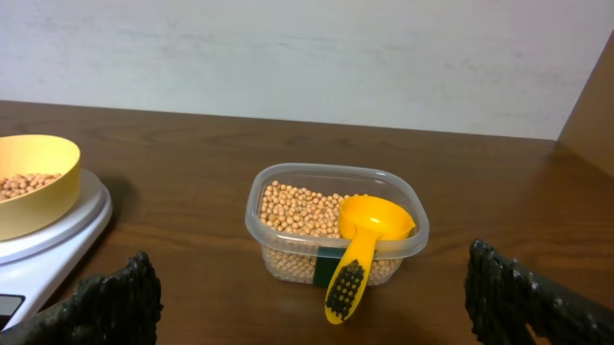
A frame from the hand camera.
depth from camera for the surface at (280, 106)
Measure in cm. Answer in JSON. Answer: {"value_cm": 61.1}
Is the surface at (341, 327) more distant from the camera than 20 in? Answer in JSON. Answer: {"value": false}
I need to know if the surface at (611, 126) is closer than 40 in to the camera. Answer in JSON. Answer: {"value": true}
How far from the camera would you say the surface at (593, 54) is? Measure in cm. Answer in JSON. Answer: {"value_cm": 58.8}
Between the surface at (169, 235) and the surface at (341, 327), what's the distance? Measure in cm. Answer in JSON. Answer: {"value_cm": 19.9}
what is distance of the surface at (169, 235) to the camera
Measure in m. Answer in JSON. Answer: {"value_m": 0.332}
